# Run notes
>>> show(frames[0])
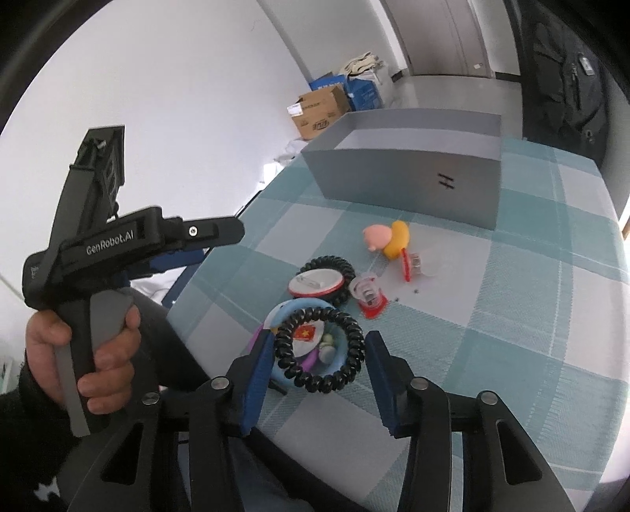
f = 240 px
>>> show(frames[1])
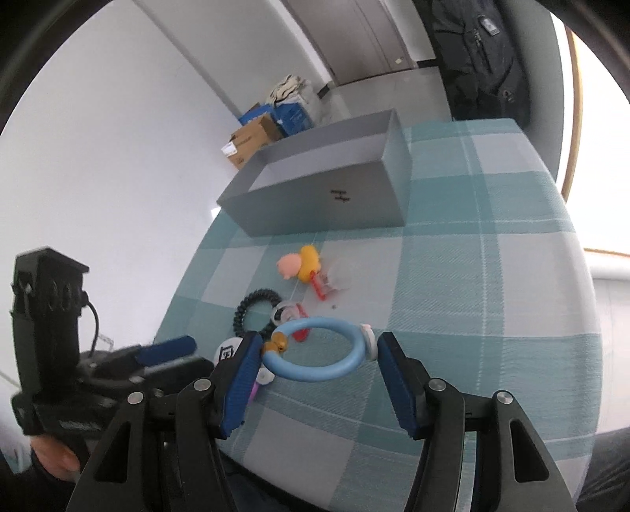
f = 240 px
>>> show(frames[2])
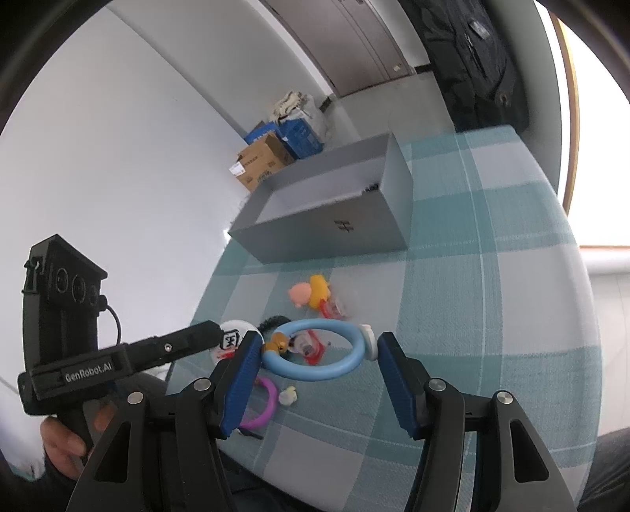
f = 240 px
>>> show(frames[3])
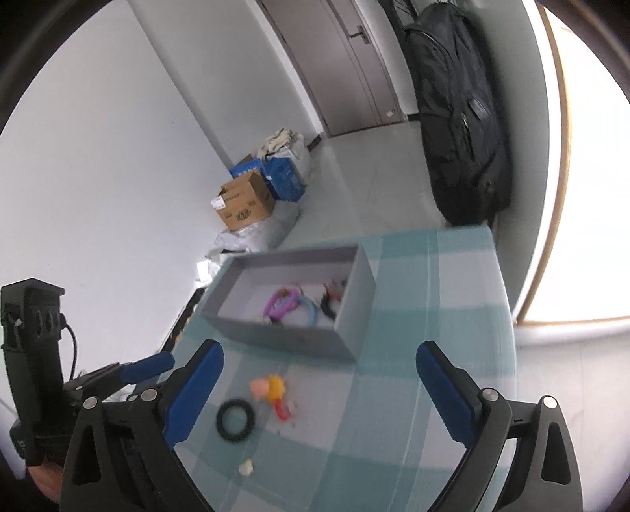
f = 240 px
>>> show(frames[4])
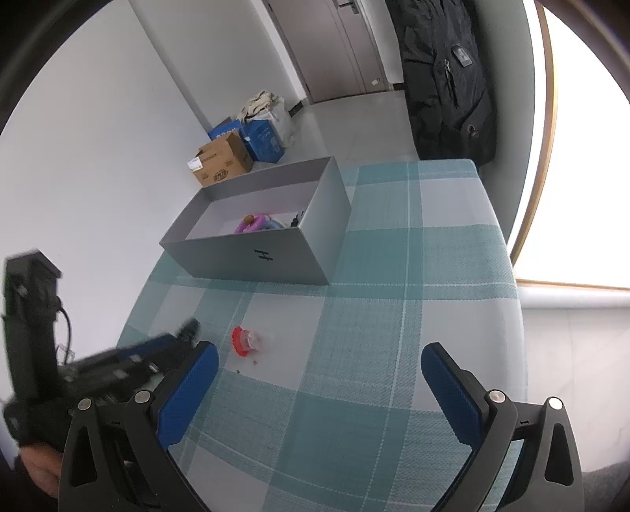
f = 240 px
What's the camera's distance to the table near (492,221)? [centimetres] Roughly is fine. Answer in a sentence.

The estimated depth of the table near (492,221) from the camera is 17 centimeters.

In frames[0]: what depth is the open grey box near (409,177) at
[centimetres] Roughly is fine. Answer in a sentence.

The open grey box near (409,177) lies at roughly 17 centimeters from the camera.

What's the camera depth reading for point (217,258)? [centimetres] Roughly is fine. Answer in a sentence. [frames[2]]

From where the picture was taken, point (217,258) is about 112 centimeters away.

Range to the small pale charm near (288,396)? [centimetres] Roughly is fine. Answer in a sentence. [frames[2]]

The camera is separated from the small pale charm near (288,396) by 16 centimeters.

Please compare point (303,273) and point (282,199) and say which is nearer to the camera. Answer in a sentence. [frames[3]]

Looking at point (303,273) and point (282,199), what sits nearer the lens is point (303,273).

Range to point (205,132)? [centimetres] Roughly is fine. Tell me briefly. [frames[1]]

The distance between the lens and point (205,132) is 98 centimeters.

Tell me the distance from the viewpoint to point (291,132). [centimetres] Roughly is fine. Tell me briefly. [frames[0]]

Point (291,132) appears at a camera distance of 111 centimeters.

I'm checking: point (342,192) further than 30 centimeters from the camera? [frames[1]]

No

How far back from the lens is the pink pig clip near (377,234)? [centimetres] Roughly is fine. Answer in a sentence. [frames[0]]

Judging by eye, the pink pig clip near (377,234) is 17 centimeters from the camera.

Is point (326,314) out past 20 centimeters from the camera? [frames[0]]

No

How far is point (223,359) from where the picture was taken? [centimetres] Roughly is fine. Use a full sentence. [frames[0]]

The distance between the camera and point (223,359) comes out to 18 centimeters.

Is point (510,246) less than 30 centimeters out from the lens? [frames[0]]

Yes

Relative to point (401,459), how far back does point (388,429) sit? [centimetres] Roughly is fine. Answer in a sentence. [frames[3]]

The additional distance from the camera to point (388,429), beyond point (401,459), is 2 centimeters.

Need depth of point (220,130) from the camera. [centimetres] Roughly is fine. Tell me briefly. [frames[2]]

The camera is separated from point (220,130) by 109 centimeters.

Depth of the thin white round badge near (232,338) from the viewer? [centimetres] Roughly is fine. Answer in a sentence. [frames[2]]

The thin white round badge near (232,338) lies at roughly 15 centimeters from the camera.

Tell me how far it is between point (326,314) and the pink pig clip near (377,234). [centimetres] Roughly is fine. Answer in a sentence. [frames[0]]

The vector from point (326,314) to the pink pig clip near (377,234) has a length of 7 centimeters.

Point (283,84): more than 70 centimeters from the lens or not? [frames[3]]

Yes

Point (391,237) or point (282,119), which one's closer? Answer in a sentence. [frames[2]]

Of the two, point (282,119) and point (391,237), the one nearest the camera is point (391,237).

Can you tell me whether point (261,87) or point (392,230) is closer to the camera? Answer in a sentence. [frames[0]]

Between point (261,87) and point (392,230), the one more in the foreground is point (392,230).

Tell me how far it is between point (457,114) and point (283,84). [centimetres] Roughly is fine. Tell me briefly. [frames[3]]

Between point (457,114) and point (283,84), the distance is 213 centimeters.

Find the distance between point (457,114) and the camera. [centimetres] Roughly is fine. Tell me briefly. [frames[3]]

Measured from the camera, point (457,114) is 26 centimeters away.

